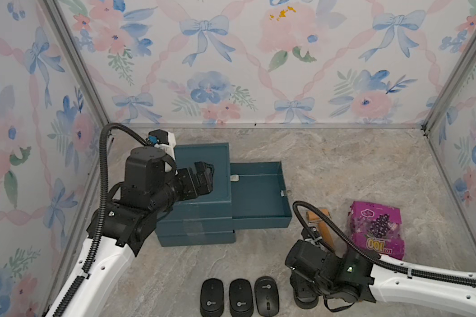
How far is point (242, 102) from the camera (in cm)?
120.0
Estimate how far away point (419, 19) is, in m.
0.962
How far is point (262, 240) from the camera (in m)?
0.955
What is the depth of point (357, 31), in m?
1.000
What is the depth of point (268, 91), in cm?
116.4
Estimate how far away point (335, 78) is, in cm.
112.2
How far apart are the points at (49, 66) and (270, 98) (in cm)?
67.5
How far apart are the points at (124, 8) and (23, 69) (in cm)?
31.1
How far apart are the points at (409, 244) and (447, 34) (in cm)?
62.8
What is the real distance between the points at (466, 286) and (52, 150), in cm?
100.1
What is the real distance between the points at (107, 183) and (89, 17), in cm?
69.3
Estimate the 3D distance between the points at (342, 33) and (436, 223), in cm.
62.6
